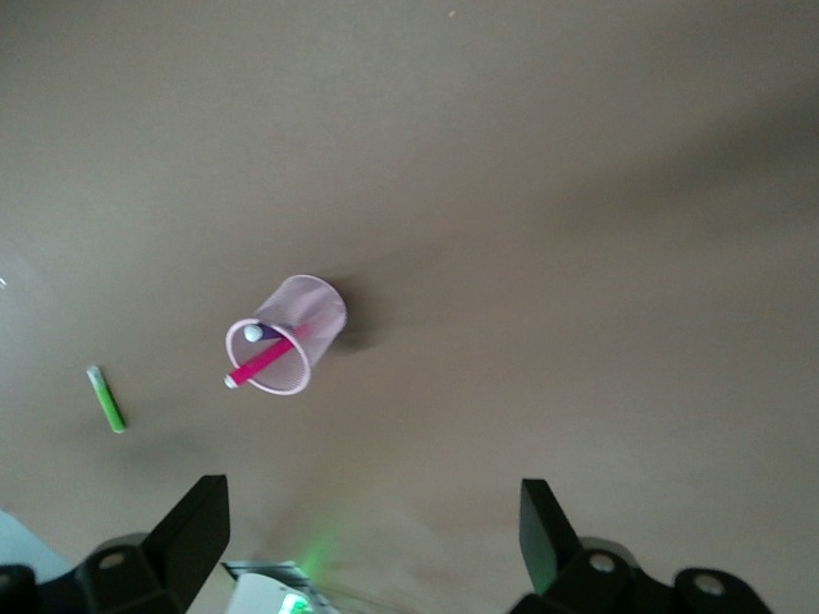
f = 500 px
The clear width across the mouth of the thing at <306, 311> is 7.8 cm.
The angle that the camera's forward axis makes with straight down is 36°.
